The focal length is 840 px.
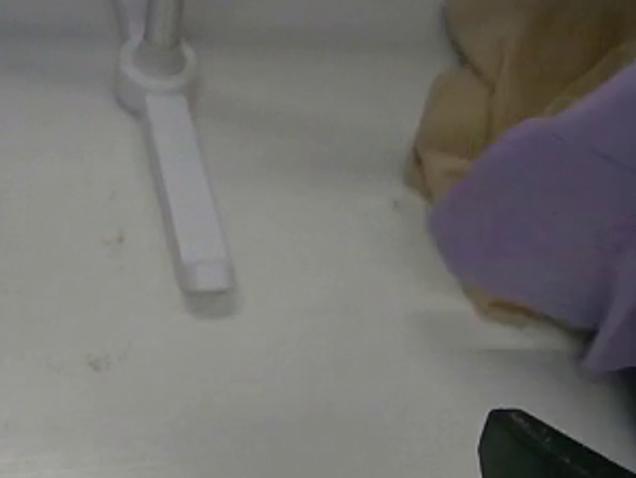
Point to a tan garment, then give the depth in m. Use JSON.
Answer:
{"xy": [544, 37], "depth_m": 0.677}

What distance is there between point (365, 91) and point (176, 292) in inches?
9.30

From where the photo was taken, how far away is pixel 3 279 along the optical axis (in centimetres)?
49.0

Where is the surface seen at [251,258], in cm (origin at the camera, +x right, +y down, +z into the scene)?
(-4.3, 1.3, 53.6)

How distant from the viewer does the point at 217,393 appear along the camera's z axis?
1.554ft

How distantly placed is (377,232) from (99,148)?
0.20 meters

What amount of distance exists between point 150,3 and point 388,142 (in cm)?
19.3

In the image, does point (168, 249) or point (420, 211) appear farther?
point (420, 211)

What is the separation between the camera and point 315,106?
632 mm

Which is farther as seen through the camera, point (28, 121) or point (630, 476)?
point (28, 121)

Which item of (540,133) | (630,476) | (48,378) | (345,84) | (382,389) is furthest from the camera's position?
(345,84)

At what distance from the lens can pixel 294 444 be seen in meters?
0.46

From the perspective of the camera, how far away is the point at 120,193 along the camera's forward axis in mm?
546

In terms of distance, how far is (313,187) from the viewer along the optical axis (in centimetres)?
58.3

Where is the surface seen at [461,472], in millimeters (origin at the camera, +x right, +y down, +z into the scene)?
(82, 134, 474)

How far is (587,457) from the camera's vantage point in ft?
0.37

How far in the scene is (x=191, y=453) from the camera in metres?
0.45

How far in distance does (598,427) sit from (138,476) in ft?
0.91
